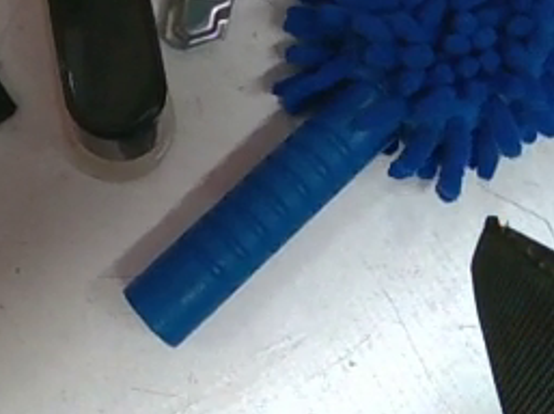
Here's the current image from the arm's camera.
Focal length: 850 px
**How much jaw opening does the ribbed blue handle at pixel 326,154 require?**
2.3 cm.

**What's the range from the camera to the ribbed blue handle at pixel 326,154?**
26.3 cm.

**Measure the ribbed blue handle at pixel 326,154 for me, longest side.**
8.7 cm.

